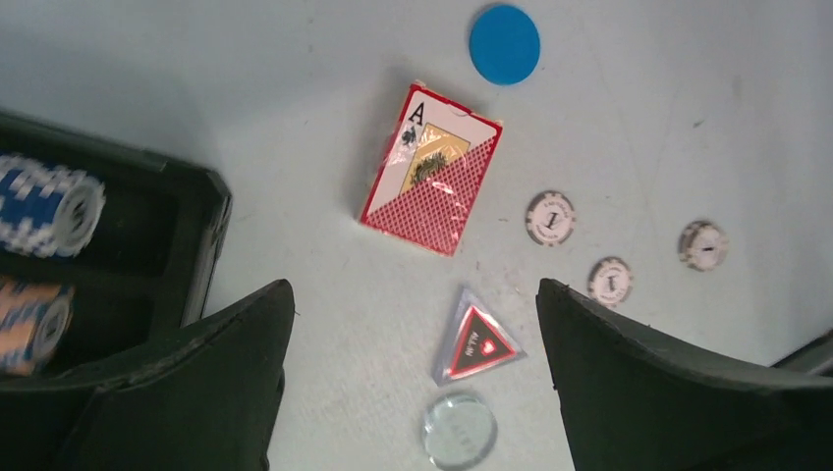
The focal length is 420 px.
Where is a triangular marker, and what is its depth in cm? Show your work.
Pixel: (481, 347)
Edges: (434, 372), (496, 320)
Size in pixels = √((496 − 434)² + (372 − 320)²) = 81 px
Actual size ≈ 5.9 cm
Distance = focal length × actual size ÷ size in pixels = 420 × 5.9 ÷ 81 = 30.6 cm
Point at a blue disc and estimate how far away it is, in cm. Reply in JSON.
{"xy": [504, 41], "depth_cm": 28.0}
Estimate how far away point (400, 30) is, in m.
0.263
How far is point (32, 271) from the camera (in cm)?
18.4
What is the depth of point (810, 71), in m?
0.362
